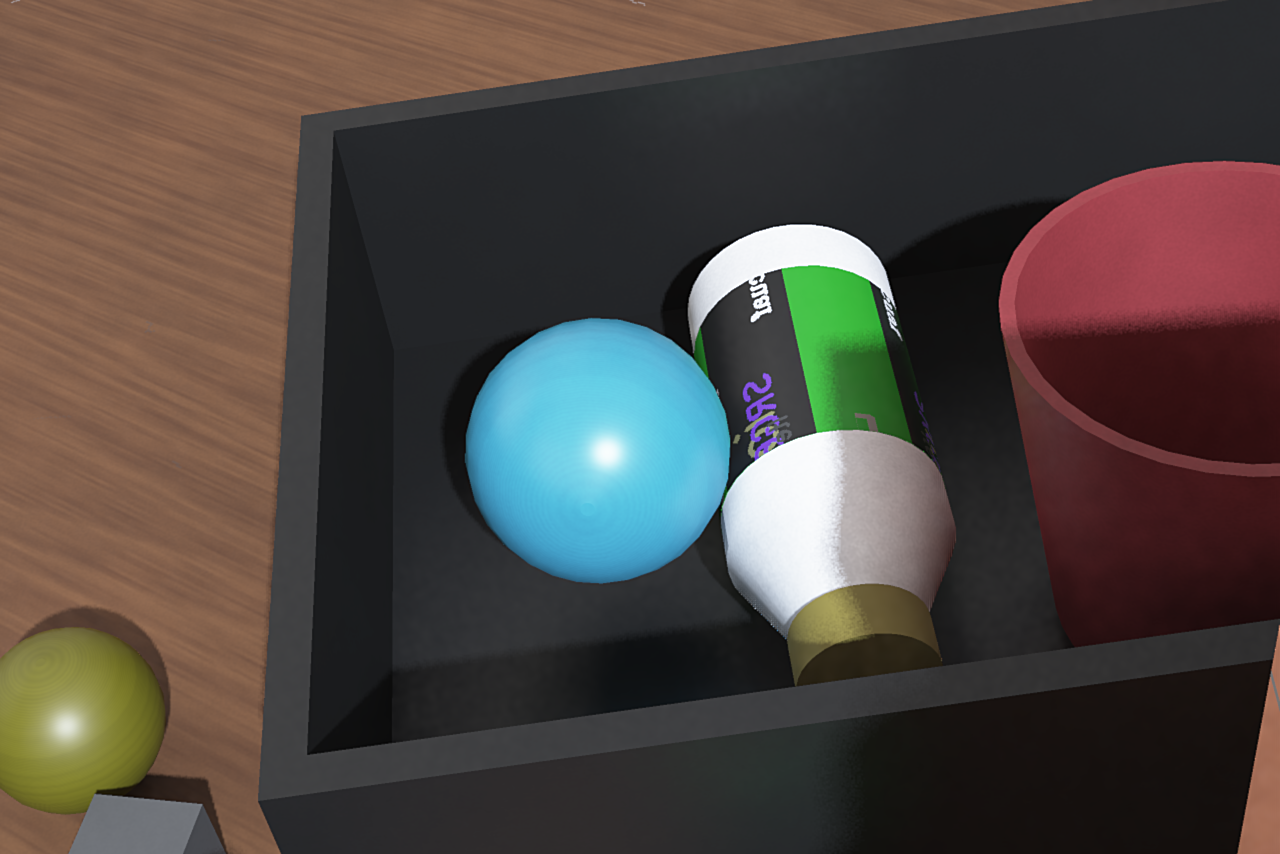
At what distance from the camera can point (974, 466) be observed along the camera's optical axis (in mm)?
466

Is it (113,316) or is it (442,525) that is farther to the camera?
(113,316)

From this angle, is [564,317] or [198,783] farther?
[564,317]

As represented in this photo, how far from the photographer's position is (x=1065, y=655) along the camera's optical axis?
335 mm

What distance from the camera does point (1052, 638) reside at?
42.8cm

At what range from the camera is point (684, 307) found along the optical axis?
0.52m

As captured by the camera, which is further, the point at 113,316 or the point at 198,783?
the point at 113,316

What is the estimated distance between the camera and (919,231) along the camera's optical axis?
50.7 centimetres

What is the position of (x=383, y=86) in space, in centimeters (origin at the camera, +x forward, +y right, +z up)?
(61.3, -8.0, 10.7)

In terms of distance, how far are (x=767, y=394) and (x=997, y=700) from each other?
4.42 inches

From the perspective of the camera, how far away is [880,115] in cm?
48.0

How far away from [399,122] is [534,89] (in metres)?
0.03

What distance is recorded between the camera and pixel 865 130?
1.584 ft

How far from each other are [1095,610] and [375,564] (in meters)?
0.16

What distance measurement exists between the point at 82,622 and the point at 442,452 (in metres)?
0.10

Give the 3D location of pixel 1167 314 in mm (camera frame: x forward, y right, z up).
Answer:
(421, 114, 24)

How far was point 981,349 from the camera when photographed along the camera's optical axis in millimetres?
494

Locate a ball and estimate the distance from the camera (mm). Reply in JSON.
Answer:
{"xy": [597, 450], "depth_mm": 392}
